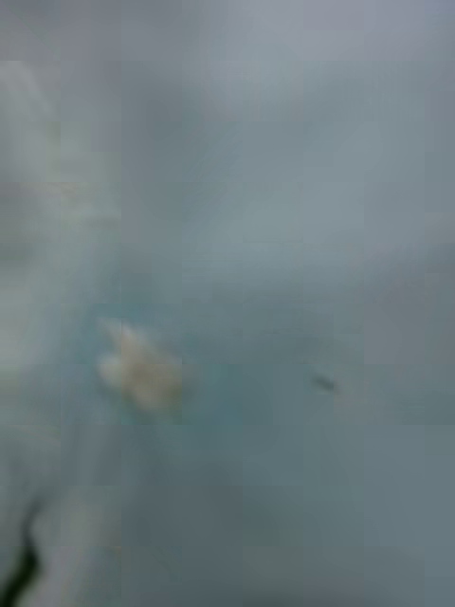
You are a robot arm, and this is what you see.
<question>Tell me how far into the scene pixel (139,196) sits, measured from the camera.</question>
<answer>Close to 11.9 cm.</answer>
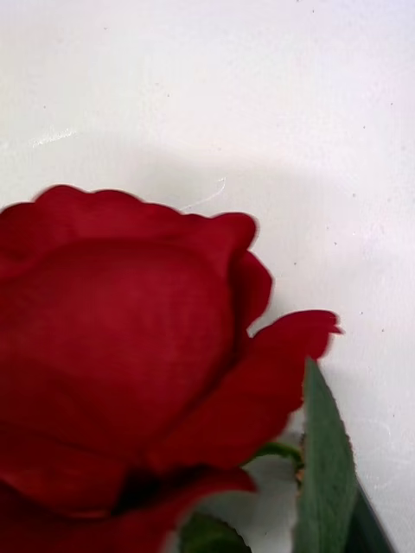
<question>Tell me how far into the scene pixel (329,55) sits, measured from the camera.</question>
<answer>Close to 11.9 cm.</answer>
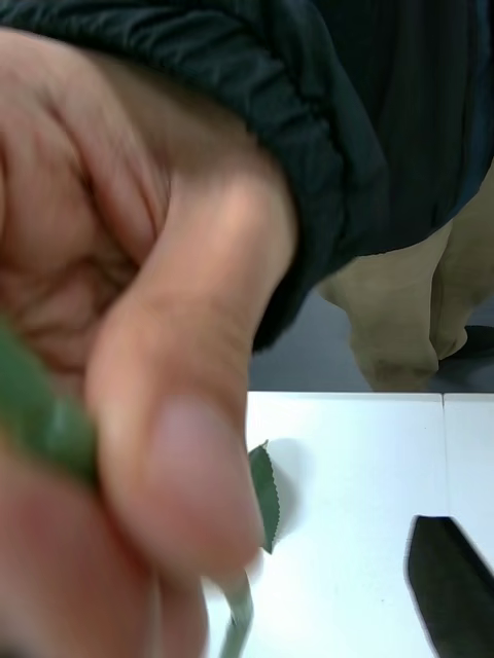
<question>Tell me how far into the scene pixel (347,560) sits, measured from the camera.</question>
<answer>Close to 36.3 cm.</answer>
